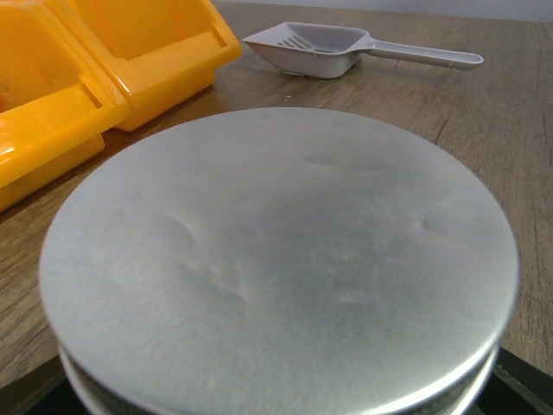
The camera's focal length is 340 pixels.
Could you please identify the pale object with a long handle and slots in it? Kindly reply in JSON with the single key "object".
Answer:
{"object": "scoop"}
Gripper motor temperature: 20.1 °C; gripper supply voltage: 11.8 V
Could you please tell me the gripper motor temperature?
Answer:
It is 20.1 °C.
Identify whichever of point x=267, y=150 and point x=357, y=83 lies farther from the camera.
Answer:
point x=357, y=83
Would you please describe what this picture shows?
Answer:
A round, slightly dented silver metal lid fills the foreground above a wooden surface, with yellow-orange plastic bins and a pale slotted scoop behind it.
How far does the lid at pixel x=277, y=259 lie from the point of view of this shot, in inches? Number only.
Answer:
2.0
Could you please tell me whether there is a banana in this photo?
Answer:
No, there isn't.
